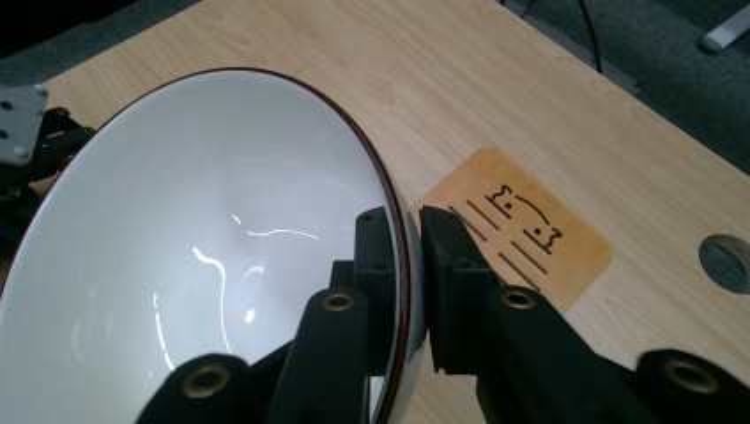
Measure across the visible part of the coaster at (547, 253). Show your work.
True span ≈ 14.0 cm
Opposite edges: (447, 177), (592, 282)
Span in the image = sqrt((592 - 447)^2 + (282 - 177)^2) = 179 px
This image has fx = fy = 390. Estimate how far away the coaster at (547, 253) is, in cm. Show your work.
Distance from the camera = focal length * true span / span in the image = 390 * 14.0 / 179 = 30.5 cm
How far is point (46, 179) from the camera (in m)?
0.308
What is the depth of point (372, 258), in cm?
8.2
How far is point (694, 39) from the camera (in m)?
1.241
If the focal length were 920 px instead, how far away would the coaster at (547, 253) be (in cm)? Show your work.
Distance from the camera = focal length * true span / span in the image = 920 * 14.0 / 179 = 72.0 cm
